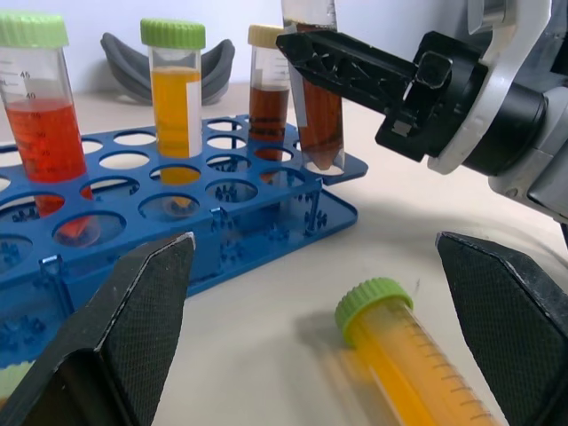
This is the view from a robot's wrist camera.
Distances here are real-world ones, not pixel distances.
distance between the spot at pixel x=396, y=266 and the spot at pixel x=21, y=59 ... 22.2 cm
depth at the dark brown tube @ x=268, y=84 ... 24.9 cm
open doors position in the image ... Not in this picture
